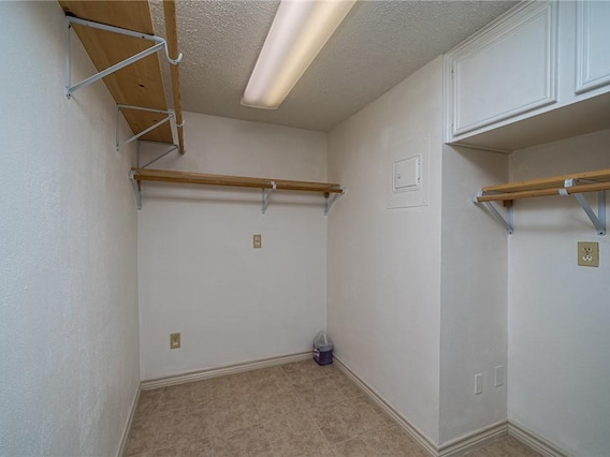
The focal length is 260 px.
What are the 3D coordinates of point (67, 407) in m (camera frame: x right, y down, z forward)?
(-0.80, 0.60, 0.84)

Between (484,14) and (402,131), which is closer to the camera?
(484,14)

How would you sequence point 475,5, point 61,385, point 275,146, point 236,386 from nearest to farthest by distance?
point 61,385 → point 475,5 → point 236,386 → point 275,146

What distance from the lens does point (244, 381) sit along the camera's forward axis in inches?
89.7

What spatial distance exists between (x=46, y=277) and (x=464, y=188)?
1999 mm

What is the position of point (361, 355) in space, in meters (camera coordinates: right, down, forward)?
(0.47, 1.08, 2.26)

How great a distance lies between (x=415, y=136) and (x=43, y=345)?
2.03m

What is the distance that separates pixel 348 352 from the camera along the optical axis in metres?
2.43

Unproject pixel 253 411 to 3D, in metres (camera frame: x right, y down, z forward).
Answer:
(-0.38, 1.34, 1.91)

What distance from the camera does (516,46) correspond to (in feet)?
4.22

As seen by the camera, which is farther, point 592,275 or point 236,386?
point 236,386

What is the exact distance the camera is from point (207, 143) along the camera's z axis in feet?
7.70

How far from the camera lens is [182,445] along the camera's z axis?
5.24ft

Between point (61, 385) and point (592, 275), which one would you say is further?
point (592, 275)

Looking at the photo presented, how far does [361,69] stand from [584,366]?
6.89 ft

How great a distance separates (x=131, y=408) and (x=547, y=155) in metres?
3.10

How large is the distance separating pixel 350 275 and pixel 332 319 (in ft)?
1.93

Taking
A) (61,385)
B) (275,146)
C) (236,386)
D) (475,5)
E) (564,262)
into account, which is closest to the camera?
(61,385)

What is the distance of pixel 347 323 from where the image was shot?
246 centimetres

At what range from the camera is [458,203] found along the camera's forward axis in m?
1.63

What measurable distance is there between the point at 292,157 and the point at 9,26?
7.14 feet

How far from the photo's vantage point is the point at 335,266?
8.71 ft

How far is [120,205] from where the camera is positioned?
5.15 ft
